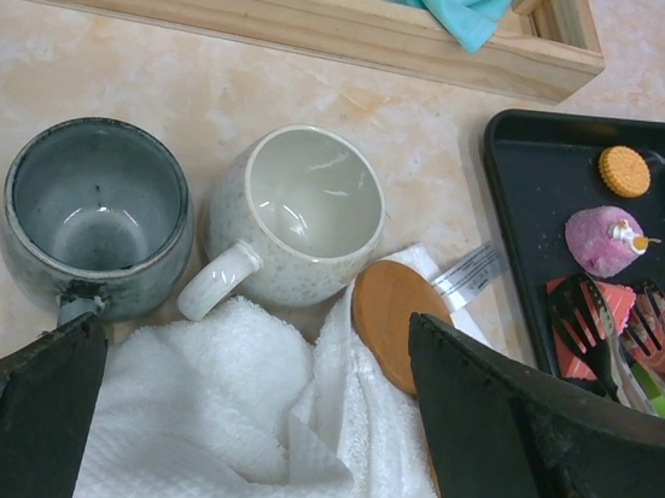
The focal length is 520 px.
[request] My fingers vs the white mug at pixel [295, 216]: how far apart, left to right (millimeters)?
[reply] Right: 25 mm
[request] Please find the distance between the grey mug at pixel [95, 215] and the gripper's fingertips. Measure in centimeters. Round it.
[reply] 19 cm
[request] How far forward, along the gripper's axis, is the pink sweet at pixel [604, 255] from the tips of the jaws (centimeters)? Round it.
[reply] 18 cm
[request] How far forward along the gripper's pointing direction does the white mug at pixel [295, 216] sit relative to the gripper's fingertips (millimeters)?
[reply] 160 mm
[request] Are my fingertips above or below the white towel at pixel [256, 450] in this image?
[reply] Above
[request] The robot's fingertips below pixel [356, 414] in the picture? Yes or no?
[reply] No
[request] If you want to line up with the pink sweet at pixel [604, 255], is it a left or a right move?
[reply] Right
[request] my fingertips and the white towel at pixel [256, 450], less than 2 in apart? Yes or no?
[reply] No
